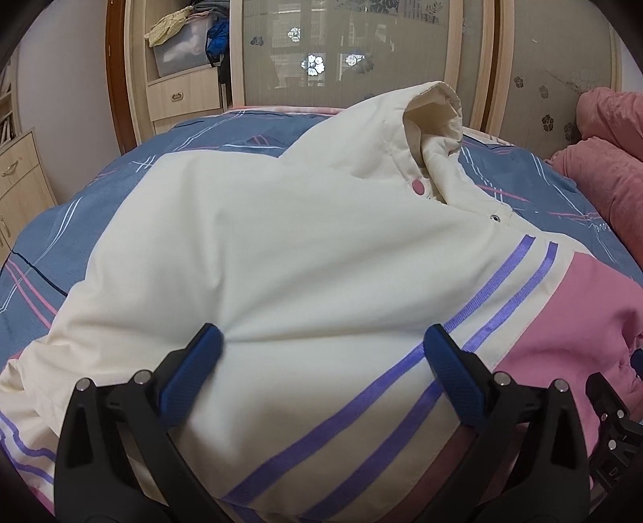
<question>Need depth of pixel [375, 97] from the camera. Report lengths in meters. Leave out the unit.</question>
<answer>0.242</answer>
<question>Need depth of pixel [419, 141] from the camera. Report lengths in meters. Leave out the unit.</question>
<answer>0.328</answer>
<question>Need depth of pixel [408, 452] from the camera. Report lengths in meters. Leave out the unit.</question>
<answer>0.073</answer>
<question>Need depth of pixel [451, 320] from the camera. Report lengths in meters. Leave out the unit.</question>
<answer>0.109</answer>
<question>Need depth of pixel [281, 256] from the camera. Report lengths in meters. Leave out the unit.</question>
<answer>0.114</answer>
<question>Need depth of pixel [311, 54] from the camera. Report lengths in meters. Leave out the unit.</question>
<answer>0.662</answer>
